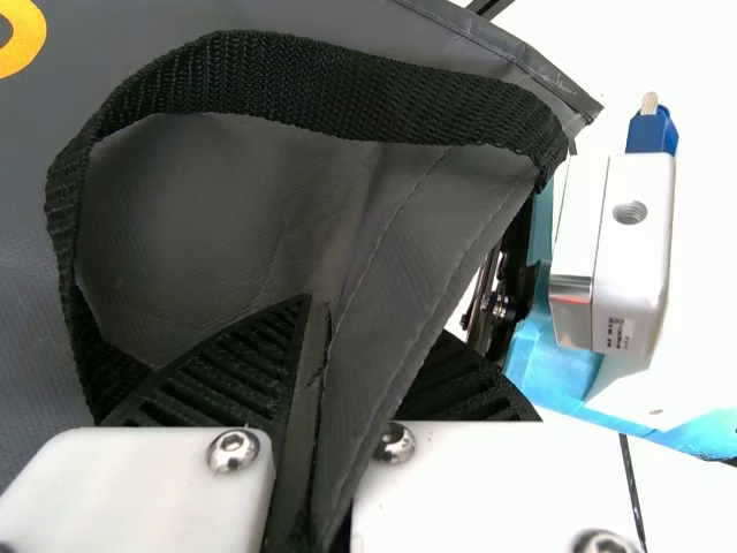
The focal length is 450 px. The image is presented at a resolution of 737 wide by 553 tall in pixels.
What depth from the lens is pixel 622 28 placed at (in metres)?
0.49

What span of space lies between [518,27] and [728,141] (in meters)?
0.44

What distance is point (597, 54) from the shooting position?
536 mm

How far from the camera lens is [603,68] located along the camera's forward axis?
575 mm

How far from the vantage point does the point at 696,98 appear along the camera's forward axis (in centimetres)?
69.4

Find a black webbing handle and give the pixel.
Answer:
[289,81]

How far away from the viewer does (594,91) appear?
597mm

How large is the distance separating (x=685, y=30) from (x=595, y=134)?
0.14 metres

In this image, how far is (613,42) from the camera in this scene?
20.27 inches

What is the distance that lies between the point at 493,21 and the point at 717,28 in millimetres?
290

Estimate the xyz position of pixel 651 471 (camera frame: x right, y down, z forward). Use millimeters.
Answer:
(342, 245, 538)

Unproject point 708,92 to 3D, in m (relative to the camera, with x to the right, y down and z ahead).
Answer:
(0.521, -0.270, 0.681)

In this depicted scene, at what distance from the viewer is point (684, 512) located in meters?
0.56

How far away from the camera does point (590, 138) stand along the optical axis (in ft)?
1.87
